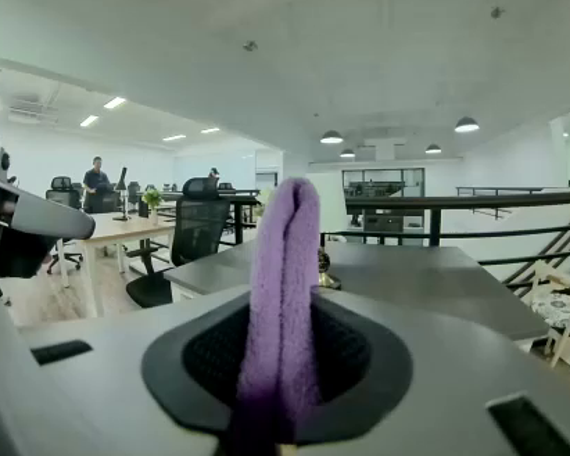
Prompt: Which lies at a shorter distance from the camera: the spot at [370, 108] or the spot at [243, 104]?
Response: The spot at [243, 104].

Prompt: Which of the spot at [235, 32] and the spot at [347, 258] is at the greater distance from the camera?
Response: The spot at [235, 32].

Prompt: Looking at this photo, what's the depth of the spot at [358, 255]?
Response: 102 centimetres.

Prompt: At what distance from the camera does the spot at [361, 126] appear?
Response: 548 centimetres.

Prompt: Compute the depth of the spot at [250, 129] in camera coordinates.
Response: 390 centimetres.

